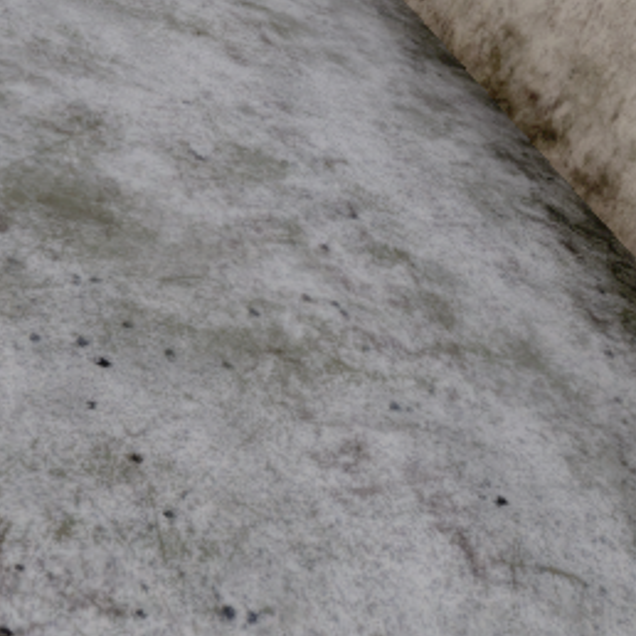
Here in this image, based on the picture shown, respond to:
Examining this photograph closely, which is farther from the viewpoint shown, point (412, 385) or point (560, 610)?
point (412, 385)

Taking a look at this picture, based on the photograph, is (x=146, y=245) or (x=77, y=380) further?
(x=146, y=245)

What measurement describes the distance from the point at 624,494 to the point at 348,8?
2506mm

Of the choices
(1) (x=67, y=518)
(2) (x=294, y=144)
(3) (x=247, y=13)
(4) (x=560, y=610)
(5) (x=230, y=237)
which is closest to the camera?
(1) (x=67, y=518)

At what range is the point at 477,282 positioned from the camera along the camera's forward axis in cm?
216

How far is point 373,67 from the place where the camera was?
304 centimetres

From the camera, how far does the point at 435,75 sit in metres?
3.27

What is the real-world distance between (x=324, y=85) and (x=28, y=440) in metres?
1.86

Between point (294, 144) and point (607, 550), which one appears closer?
point (607, 550)

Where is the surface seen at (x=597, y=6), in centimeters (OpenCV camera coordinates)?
(103, -116, 288)

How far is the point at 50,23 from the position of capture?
220 cm

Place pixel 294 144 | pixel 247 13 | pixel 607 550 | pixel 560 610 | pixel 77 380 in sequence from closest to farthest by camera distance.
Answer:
pixel 77 380, pixel 560 610, pixel 607 550, pixel 294 144, pixel 247 13

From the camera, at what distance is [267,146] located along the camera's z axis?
221 centimetres

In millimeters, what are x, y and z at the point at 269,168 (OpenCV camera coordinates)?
(-136, -418, 2129)

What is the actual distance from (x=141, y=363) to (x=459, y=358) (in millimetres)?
773

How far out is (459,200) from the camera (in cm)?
248

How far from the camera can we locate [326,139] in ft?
7.90

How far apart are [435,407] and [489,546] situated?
0.30m

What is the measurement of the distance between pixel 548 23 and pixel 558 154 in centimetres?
55

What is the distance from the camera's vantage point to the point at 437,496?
1.54 meters

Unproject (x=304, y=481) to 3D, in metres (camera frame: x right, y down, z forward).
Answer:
(-0.03, 0.27, 1.42)

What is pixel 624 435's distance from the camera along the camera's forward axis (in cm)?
194

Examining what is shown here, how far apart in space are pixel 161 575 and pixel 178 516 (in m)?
0.10
